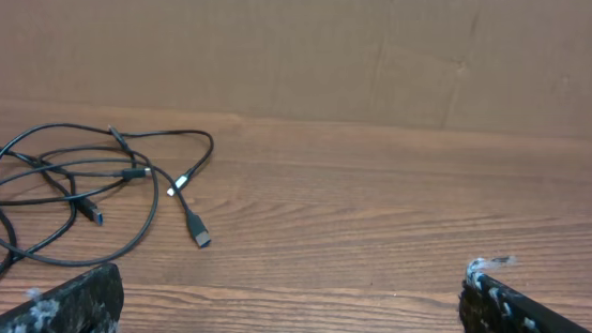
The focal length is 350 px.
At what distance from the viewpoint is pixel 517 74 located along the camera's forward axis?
23.35 inches

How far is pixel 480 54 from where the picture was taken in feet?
1.879

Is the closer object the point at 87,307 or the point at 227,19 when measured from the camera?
the point at 87,307

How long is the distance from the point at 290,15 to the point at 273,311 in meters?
0.433

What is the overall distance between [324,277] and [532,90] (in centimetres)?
54.5

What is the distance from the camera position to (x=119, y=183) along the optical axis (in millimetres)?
399

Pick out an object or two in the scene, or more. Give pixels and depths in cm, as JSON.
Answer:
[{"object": "plug", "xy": [198, 231], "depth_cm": 34.0}, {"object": "brown cardboard wall", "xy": [296, 43], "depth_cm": 55.5}]

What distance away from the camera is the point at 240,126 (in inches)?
22.37

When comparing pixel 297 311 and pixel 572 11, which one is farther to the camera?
pixel 572 11

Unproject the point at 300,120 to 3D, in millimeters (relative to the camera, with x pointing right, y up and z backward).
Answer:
(8, 81, -612)

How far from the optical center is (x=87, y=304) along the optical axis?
80 millimetres

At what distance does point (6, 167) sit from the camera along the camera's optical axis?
411 mm

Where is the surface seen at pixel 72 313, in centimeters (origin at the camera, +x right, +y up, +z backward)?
(-4.8, -3.2, -7.5)

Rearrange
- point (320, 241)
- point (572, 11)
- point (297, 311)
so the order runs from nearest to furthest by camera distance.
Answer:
point (297, 311), point (320, 241), point (572, 11)

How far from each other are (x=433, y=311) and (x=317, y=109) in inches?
15.64

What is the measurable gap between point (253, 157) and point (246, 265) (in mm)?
196

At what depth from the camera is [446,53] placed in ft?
1.873

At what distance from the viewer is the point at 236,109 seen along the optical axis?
1.999 feet
